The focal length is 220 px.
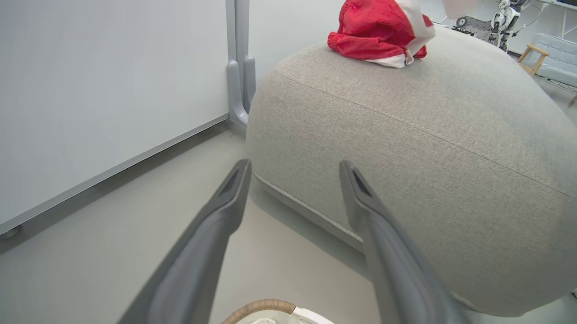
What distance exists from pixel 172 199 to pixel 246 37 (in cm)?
47.4

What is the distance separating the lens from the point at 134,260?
15.78 inches

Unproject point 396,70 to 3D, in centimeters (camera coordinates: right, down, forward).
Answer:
(17.2, -13.4, 34.6)

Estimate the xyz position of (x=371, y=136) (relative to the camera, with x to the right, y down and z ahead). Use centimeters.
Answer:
(11.2, -2.5, 29.5)

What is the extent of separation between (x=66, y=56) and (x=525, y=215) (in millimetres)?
666

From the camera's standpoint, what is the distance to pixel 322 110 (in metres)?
0.32

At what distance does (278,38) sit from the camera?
2.365ft

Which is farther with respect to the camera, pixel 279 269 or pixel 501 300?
pixel 279 269

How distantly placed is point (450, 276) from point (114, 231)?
609 mm

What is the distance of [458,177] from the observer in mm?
260

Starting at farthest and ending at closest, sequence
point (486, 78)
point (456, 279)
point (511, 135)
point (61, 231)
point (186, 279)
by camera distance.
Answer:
point (61, 231) → point (486, 78) → point (456, 279) → point (511, 135) → point (186, 279)

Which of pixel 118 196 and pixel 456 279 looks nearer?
pixel 456 279

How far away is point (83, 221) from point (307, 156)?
1.614 feet

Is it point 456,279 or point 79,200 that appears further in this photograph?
point 79,200

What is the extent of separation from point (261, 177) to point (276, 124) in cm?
13.8

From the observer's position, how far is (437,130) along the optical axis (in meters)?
0.27

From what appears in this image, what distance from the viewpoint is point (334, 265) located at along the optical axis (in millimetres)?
450

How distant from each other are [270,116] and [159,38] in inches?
11.25

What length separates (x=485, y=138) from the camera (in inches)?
10.26

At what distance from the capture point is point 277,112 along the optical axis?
0.36 metres

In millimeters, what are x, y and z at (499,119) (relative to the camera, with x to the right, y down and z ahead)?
(278, -47, 277)

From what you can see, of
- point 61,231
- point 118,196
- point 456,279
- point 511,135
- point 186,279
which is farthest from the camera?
point 118,196

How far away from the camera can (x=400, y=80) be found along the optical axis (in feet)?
1.07
